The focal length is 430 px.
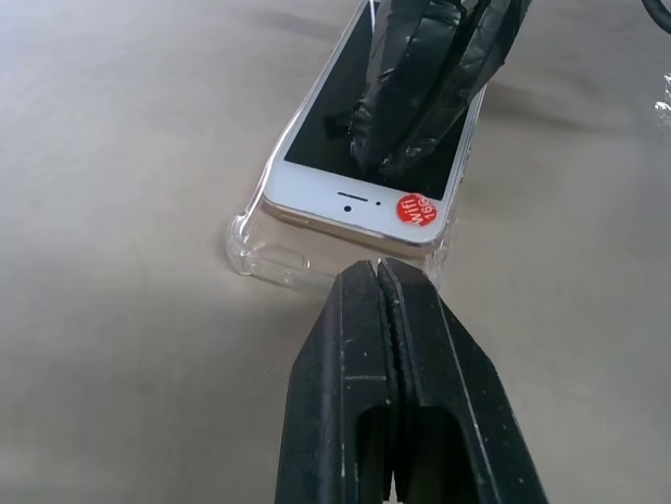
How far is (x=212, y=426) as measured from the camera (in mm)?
88

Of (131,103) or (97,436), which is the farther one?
(131,103)

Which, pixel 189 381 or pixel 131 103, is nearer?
pixel 189 381

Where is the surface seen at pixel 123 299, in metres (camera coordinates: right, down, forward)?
(-0.051, 0.011, 0.102)

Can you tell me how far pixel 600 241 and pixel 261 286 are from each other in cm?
10.1

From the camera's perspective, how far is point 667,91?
0.570ft

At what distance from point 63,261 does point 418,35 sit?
10.1cm

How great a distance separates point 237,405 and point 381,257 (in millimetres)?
51

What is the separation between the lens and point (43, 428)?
8.4 cm

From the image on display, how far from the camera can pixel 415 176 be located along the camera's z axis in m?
0.120

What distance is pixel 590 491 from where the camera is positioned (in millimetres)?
88

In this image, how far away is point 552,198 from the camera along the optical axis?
0.445 ft

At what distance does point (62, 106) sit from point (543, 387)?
0.526ft

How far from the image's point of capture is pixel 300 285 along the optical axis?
0.108m

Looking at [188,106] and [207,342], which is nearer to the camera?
[207,342]

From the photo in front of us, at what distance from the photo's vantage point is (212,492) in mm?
82

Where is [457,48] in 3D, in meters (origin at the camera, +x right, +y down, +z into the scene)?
(0.027, -0.046, 0.096)

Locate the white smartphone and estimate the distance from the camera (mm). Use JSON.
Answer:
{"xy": [364, 196], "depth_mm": 117}

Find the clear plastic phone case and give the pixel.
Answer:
[273,259]
